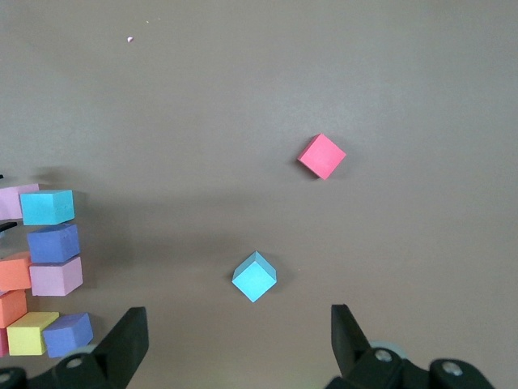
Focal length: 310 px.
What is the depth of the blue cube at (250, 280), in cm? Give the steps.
Actual size ≈ 7.6 cm
Endpoints: (240, 290), (269, 263)
Size in the image = √((269 − 240)² + (290 − 263)²) = 40 px
Depth = focal length × actual size / size in the image = 310 × 7.6 / 40 = 58.9 cm
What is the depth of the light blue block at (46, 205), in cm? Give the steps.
Actual size ≈ 6.3 cm
Endpoints: (46, 190), (48, 224)
Size in the image = √((48 − 46)² + (224 − 190)²) = 34 px
Depth = focal length × actual size / size in the image = 310 × 6.3 / 34 = 57.4 cm
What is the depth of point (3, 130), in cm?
61.2
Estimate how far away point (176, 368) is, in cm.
67.8
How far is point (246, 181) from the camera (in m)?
0.62
